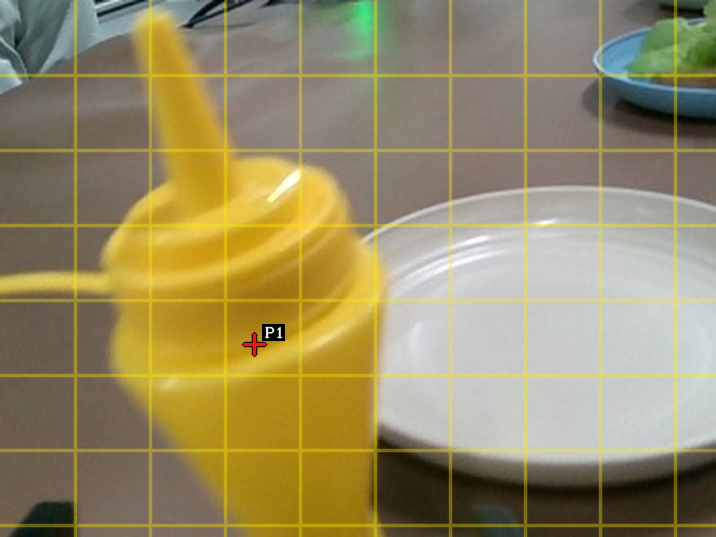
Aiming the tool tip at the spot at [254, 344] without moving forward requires 0.002 metres left and 0.048 metres up.
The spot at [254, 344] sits 0.127 metres from the camera.
